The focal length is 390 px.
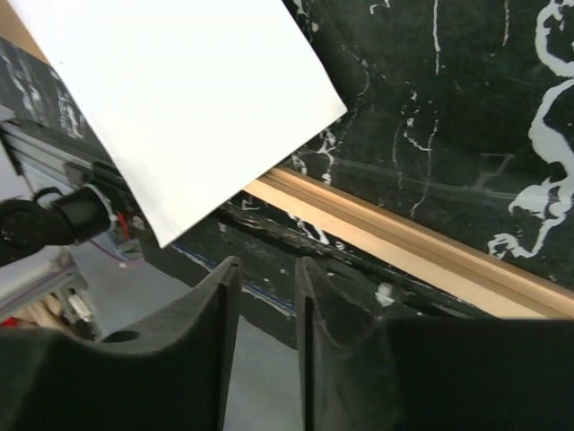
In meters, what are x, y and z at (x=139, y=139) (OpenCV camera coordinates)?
(-0.141, -0.072, 0.371)

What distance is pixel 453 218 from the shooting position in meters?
0.212

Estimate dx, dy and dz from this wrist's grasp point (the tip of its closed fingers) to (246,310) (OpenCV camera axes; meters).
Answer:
(-0.035, 0.080, 0.258)

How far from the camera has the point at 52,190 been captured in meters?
0.543

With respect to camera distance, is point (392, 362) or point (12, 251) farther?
point (12, 251)

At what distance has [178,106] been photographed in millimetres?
312

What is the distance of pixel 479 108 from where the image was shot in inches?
7.00

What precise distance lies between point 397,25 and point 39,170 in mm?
647

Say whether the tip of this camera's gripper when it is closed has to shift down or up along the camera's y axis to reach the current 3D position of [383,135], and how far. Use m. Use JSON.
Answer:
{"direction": "up", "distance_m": 0.063}

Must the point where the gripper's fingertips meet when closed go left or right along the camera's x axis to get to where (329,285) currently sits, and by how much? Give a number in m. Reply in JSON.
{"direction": "right", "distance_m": 0.020}

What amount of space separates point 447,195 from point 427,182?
1.3 cm

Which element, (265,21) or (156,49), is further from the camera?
(156,49)

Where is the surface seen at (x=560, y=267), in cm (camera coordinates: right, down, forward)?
(13.3, 2.5, 18.8)

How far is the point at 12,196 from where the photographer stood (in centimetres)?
70.0

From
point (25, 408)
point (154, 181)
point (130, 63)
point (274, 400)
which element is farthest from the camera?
point (274, 400)

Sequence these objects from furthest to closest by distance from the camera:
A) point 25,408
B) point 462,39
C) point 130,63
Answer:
1. point 130,63
2. point 462,39
3. point 25,408

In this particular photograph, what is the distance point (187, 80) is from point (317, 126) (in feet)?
0.391

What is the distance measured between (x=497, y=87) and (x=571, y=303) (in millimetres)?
111

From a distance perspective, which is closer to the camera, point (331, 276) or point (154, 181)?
point (331, 276)

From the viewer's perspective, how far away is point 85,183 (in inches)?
19.89

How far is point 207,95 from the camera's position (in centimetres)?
28.4

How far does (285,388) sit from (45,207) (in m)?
0.340

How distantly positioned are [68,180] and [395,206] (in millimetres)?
491

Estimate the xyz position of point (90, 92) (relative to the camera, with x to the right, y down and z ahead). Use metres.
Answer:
(-0.198, -0.124, 0.390)

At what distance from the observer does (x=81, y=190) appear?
47.2 cm

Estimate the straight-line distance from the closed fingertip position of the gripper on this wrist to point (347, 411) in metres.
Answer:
0.095

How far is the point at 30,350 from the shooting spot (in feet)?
0.104
